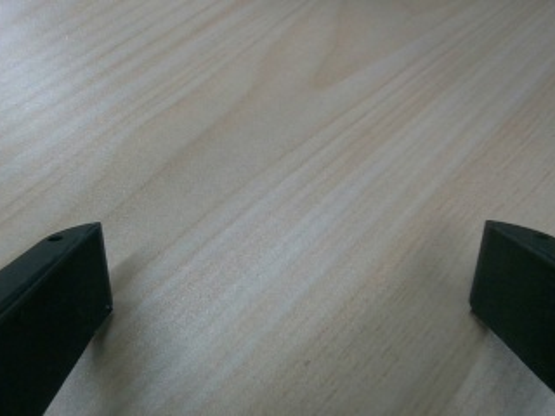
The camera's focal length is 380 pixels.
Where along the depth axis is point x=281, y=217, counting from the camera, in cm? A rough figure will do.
Roughly 11 cm from the viewpoint.

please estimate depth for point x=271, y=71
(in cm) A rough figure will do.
About 14 cm from the camera.

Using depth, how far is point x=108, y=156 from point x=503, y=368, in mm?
It's about 128 mm.

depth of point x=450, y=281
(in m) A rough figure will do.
Approximately 0.11 m.

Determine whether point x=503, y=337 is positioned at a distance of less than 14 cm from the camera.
Yes.

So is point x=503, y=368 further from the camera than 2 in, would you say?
Yes.

